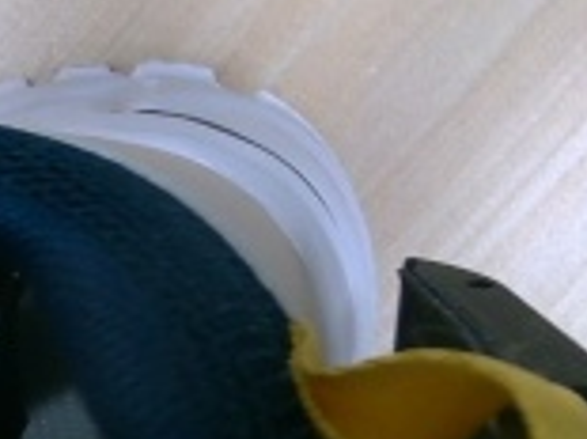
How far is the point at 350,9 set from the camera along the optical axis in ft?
0.535

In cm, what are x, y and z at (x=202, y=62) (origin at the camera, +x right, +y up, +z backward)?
(-1.7, 2.9, -15.5)

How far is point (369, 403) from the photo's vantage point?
0.275 feet

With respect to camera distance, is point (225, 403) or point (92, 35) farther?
point (92, 35)

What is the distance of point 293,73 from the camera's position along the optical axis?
16.1 centimetres

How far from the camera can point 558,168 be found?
0.180 m

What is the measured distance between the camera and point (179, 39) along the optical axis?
15.3 cm

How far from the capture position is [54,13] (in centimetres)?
14.6

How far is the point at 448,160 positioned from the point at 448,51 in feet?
0.069

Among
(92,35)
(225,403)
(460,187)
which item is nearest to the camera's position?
(225,403)

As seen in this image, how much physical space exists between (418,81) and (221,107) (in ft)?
0.145

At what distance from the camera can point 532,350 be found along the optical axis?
88 millimetres

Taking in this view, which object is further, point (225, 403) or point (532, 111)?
point (532, 111)

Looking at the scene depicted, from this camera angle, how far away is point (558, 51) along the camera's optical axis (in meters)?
0.177

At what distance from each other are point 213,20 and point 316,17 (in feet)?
0.064

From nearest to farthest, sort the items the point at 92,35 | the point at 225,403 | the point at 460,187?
the point at 225,403 → the point at 92,35 → the point at 460,187

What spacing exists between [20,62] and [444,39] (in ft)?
0.267

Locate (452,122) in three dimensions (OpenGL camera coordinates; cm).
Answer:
(3.0, 1.9, -17.2)

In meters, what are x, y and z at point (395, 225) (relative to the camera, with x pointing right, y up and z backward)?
(0.019, -0.001, -0.171)

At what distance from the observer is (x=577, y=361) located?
0.283ft

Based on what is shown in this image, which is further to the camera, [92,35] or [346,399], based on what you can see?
[92,35]
